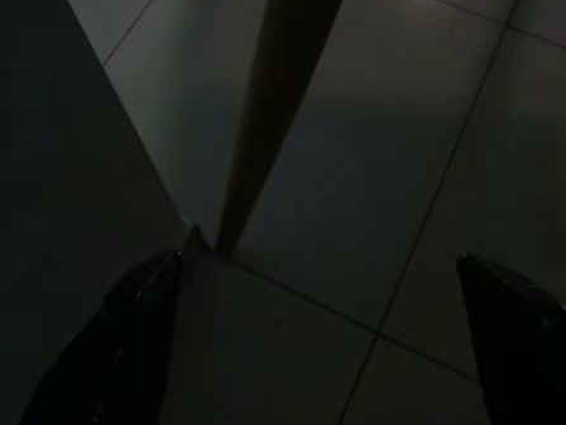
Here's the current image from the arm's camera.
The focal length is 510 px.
(1) Tell me the distance from the viewpoint to the table leg at 284,72. Measure in mm.
Solution: 385 mm
(2) Give the 3D distance separating the table leg at 284,72 and the surface at 404,246. Measure in mm.
Solution: 463 mm
(3) Quick sanity check: the surface at 337,173 more than 1000 mm out from the camera? Return a boolean.
Solution: false
